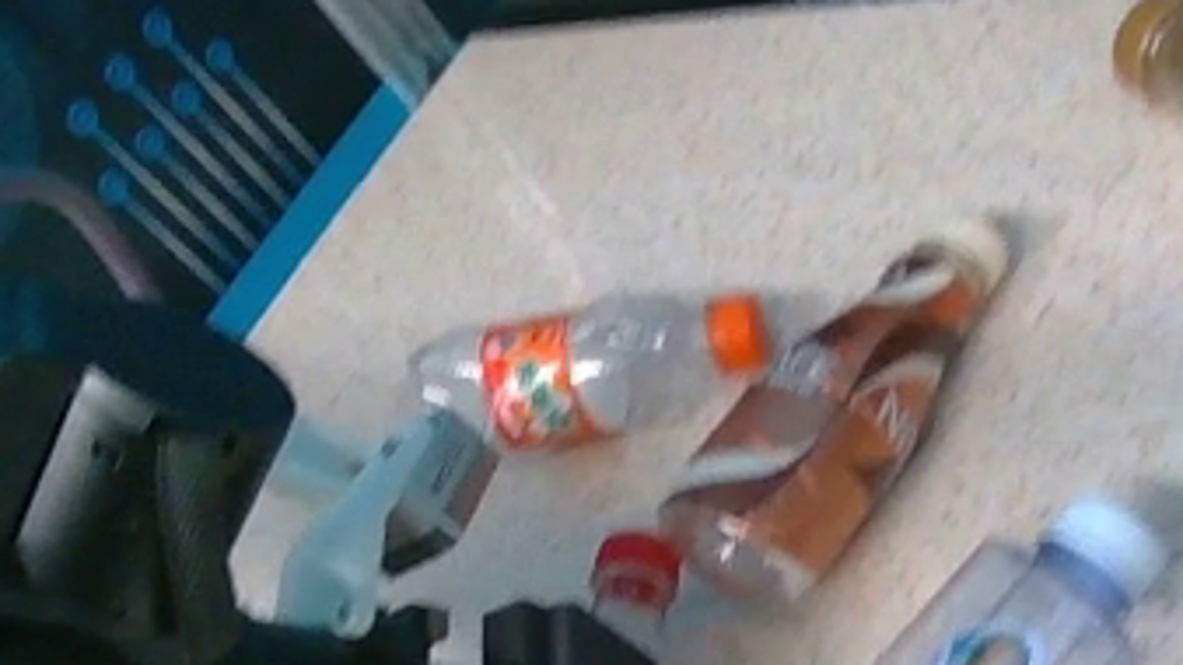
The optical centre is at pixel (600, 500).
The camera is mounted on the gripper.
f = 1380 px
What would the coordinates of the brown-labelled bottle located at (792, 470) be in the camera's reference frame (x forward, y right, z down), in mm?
443, 62, -10
